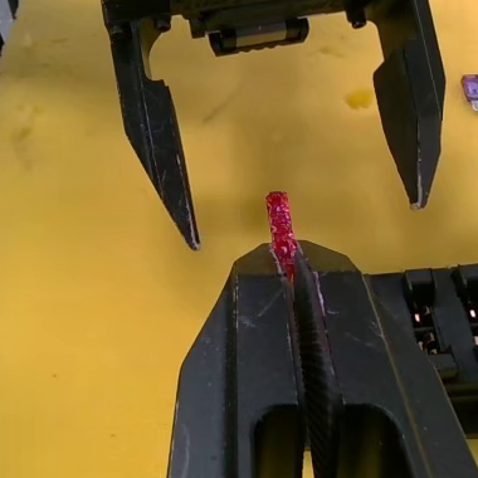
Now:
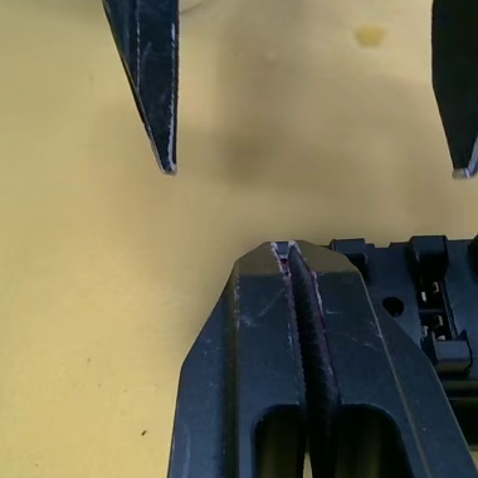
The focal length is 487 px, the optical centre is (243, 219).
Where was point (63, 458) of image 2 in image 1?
out of view
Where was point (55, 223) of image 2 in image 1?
[134, 306]
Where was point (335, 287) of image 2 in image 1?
on the gripper
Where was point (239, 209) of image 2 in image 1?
hidden
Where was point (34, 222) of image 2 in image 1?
[119, 308]
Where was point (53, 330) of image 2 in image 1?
[143, 384]
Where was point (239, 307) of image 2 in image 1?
on the gripper
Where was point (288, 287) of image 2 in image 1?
on the gripper
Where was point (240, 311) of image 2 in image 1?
on the gripper
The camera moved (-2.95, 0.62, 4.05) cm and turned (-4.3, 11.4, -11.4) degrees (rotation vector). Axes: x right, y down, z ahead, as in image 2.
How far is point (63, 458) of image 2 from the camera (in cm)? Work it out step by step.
Match in image 1: out of view, so can't triangulate
Depth ~ 10.7 cm
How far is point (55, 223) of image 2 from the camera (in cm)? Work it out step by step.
Match in image 1: (134, 306)
Lens distortion: small
Corrected for the turn = (134, 306) rotated by (4.3, -11.4, 11.4) degrees = (15, 239)
Shift in x = 15 - 55 = -40 px
Pixels from centre = 15 - 243 = -228 px
Depth = (focal length * move right - pixels from centre * move ahead) / shift = (487 * (-2.95) - (-228) * 4.05) / (-40) = (-1436.65 - (-923.4)) / (-40) = -513.25 / (-40) = 12.8 cm
